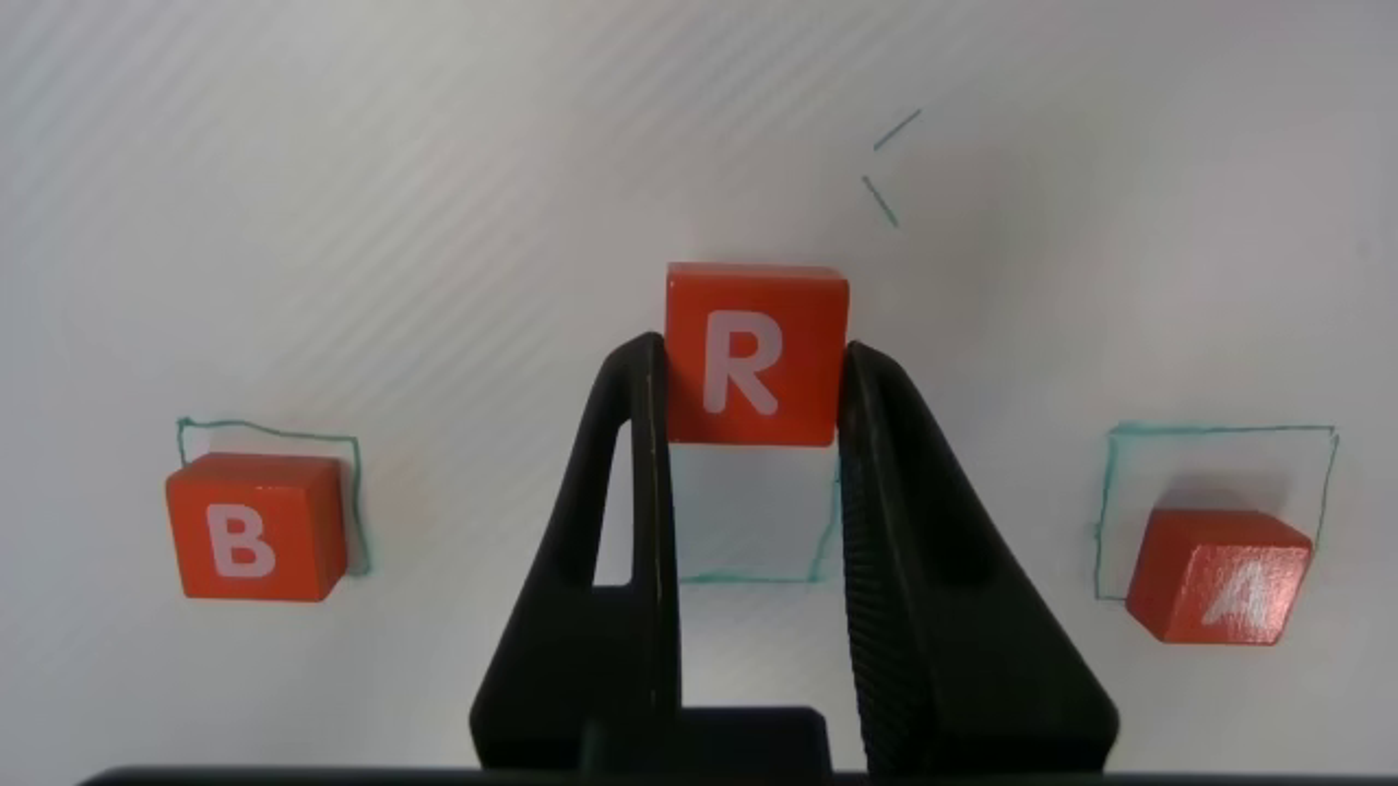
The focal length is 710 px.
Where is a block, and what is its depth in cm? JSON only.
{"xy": [754, 315], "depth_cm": 11.7}
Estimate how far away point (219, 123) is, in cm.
13.8
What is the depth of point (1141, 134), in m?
0.14
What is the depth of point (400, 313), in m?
0.15
